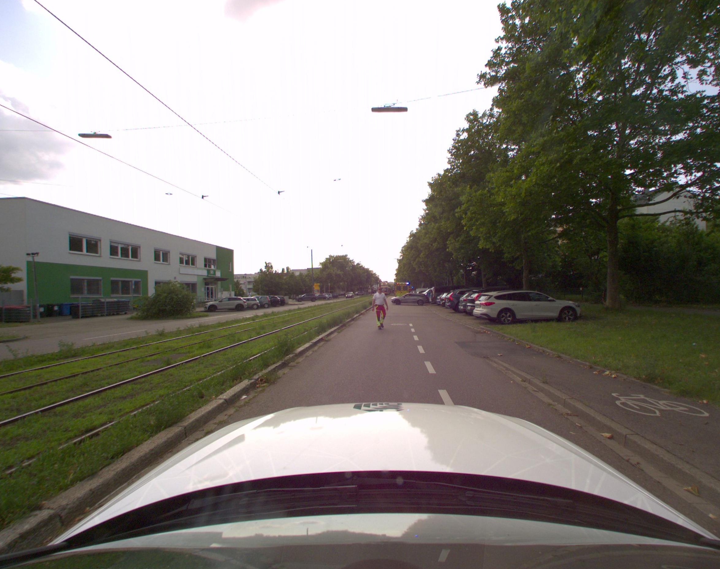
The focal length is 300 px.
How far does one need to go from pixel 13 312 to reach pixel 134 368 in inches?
920

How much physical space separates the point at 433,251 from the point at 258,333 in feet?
84.6

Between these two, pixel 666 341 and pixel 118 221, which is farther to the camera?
pixel 118 221

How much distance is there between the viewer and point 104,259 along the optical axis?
3046 centimetres

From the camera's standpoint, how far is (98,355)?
8.30 metres

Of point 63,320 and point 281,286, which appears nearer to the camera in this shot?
point 63,320

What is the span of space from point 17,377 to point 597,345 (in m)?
12.2

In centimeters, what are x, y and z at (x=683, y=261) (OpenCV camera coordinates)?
(1932, -138, 1686)

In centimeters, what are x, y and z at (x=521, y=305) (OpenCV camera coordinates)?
(708, 91, 1270)

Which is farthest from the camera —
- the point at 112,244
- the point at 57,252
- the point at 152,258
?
the point at 152,258

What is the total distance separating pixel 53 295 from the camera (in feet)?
85.0

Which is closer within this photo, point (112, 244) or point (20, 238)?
point (20, 238)

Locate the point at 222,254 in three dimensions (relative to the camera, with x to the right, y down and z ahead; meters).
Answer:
(-22.38, -4.92, 50.17)

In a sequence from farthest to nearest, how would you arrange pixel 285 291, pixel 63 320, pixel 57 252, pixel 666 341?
1. pixel 285 291
2. pixel 57 252
3. pixel 63 320
4. pixel 666 341

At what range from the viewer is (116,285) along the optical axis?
116 ft

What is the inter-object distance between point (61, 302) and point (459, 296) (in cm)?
3274

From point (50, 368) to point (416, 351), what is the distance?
832 centimetres

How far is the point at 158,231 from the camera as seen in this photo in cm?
3694

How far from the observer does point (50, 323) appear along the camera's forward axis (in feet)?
70.3

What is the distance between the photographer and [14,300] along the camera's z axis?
23.6m

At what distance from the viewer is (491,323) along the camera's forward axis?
1327 centimetres

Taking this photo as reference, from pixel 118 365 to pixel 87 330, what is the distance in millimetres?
13946

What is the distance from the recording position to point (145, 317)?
23555 millimetres
